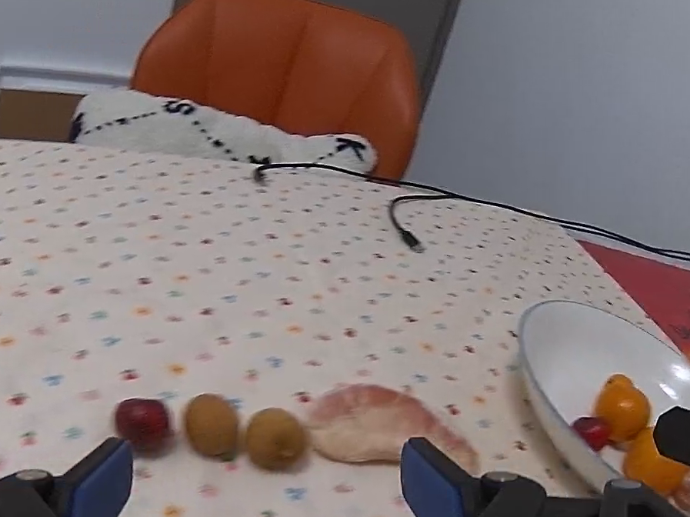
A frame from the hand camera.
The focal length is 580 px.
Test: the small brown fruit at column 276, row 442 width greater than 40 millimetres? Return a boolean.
false
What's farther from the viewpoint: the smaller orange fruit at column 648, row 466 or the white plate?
white plate
